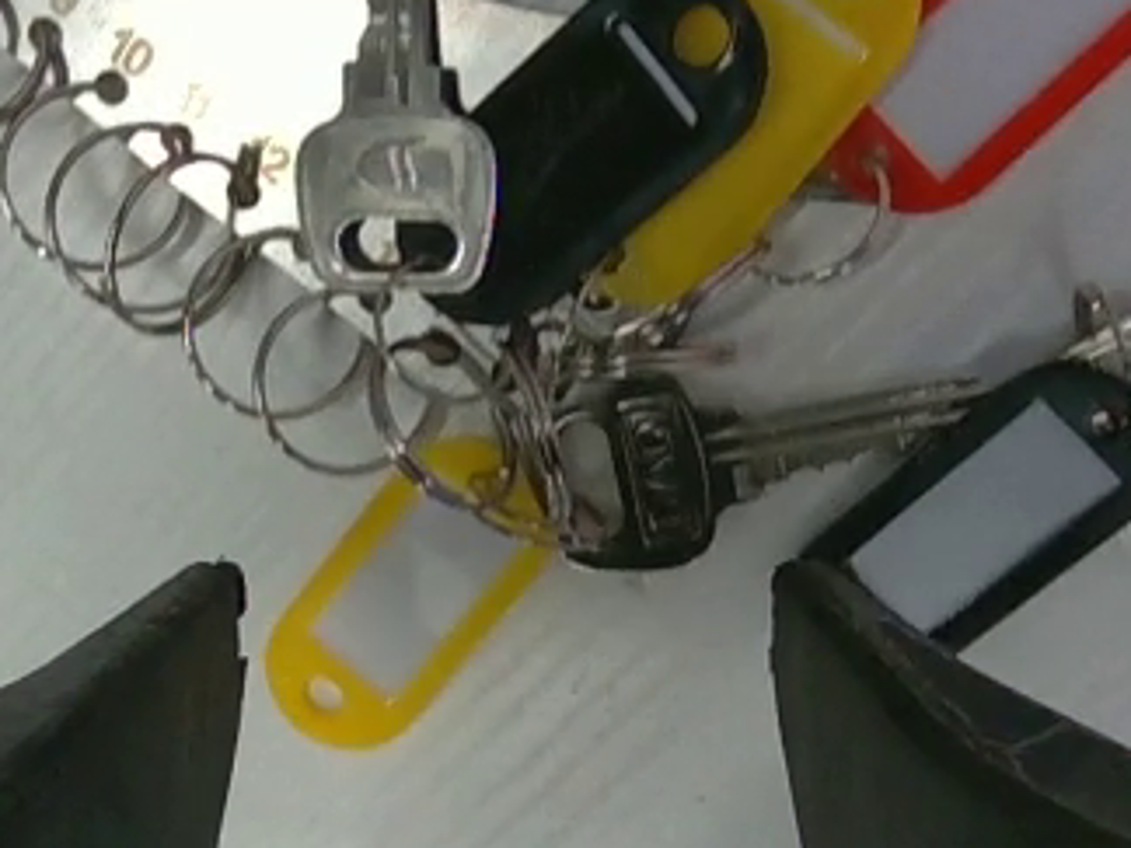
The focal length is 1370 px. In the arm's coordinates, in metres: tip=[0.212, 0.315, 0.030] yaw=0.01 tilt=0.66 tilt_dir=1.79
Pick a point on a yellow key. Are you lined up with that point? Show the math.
Yellow key: at (420, 577)
Going straight down, the gripper lands at: (531, 536)
Offset right in the picture: about -0.015 m
Offset up in the picture: about -0.008 m
Picture right, in the arm's axes = (cos(yaw), sin(yaw)) = (cos(0.01), sin(0.01)) = (1.000, 0.010)
Picture up, in the arm's axes = (-sin(yaw), cos(yaw)) = (-0.010, 1.000)
Move = offset right * picture right + offset up * picture up = -0.015 * (1.000, 0.010) + (-0.008) * (-0.010, 1.000) = (-0.015, -0.008) m
Goal = tip + move = (0.212, 0.315) + (-0.015, -0.008) = (0.197, 0.307) m
Distance to move = sqrt((-0.015)^2 + (-0.008)^2) = 0.017 m
Lined up (within 0.02 m)? 0.017 < 0.02, so yes
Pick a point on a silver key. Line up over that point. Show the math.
Silver key: at (396, 176)
Going straight down, the gripper lands at: (531, 536)
Offset right in the picture: about -0.015 m
Offset up in the picture: about 0.043 m
Picture right, in the arm's axes = (cos(yaw), sin(yaw)) = (cos(0.01), sin(0.01)) = (1.000, 0.010)
Picture up, in the arm's axes = (-sin(yaw), cos(yaw)) = (-0.010, 1.000)
Move = offset right * picture right + offset up * picture up = -0.015 * (1.000, 0.010) + 0.043 * (-0.010, 1.000) = (-0.015, 0.043) m
Goal = tip + move = (0.212, 0.315) + (-0.015, 0.043) = (0.197, 0.358) m
Distance to move = sqrt((-0.015)^2 + 0.043^2) = 0.046 m
Lined up before moving (within 0.02 m)? 0.046 >= 0.02, so no
